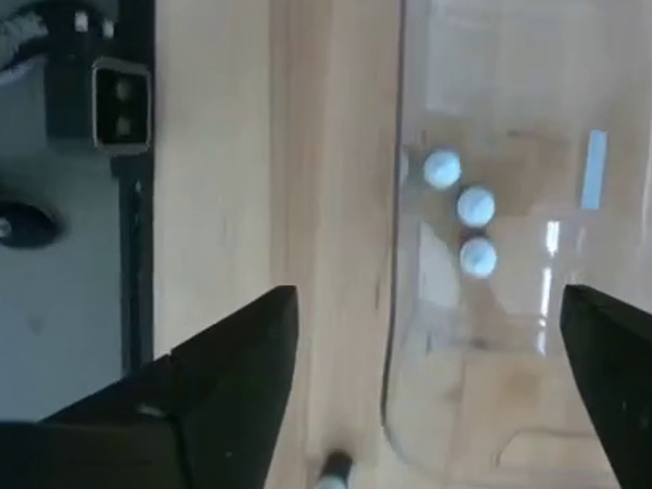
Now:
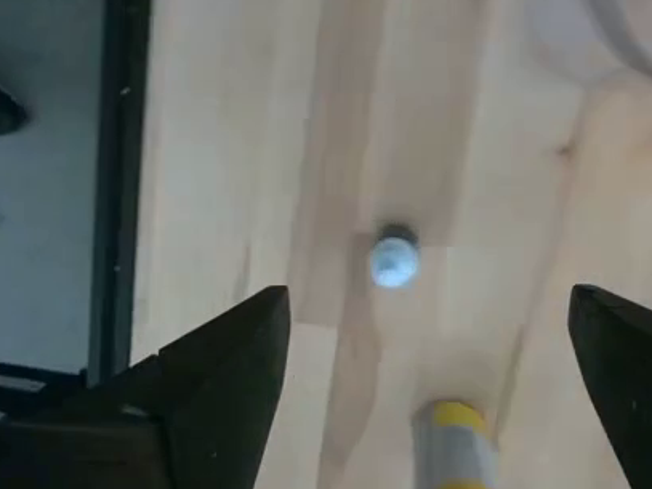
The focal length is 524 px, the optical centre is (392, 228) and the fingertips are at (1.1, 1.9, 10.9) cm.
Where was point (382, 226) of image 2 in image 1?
[327, 453]
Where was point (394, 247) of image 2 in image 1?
out of view
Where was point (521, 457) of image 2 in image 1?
out of view
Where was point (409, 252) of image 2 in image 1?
out of view
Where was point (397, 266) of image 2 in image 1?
out of view
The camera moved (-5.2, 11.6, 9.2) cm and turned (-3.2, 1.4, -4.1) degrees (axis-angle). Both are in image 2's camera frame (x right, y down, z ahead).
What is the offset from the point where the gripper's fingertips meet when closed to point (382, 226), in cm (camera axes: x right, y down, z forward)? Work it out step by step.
Same point in image 1: (327, 453)
Lens distortion: small
With the camera's turn undone = (327, 453) rotated by (3.2, -1.4, 4.1) degrees = (301, 414)
Shift in y = 414 − 226 = 188 px
Pixels from centre = 414 − 228 = 186 px
Depth = (focal length × move down − pixels from centre × move ahead) / shift = (524 × 11.6 − 186 × 9.2) / 188 = (6078.4 − 1711.2) / 188 = 4367.2 / 188 = 23.2 cm
Right of the camera = (x − centre x) × depth / focal length = (382 − 392) × 23.2 / 524 = -0.4 cm
Down from the camera = (y − centre y) × depth / focal length = (226 − 228) × 23.2 / 524 = -0.1 cm
From the fingertips = (right, down, depth) − fingertips = (-0.4, -0.1, 23.2) − (1.1, 1.9, 10.9) = (-1.5, -2.0, 12.3) cm
Between the fingers? no
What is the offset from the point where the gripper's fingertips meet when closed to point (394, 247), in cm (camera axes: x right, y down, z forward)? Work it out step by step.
Same point in image 1: out of view, so can't triangulate
Depth ≈ 20.0 cm
Right of the camera = (x − centre x) × depth / focal length = (394 − 392) × 20.0 / 524 = 0.1 cm
Down from the camera = (y − centre y) × depth / focal length = (247 − 228) × 20.0 / 524 = 0.7 cm
From the fingertips = (right, down, depth) − fingertips = (0.1, 0.7, 20.0) − (1.1, 1.9, 10.9) = (-1.0, -1.2, 9.1) cm
Between the fingers? no
